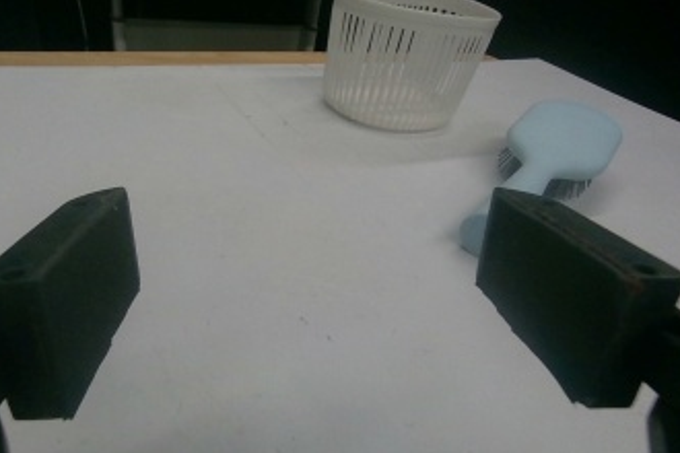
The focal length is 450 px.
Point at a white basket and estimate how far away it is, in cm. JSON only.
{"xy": [409, 42], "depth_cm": 32.8}
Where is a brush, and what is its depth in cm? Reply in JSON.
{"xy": [563, 134], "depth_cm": 32.7}
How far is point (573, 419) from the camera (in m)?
0.183
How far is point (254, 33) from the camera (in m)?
1.803
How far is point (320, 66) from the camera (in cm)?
50.0
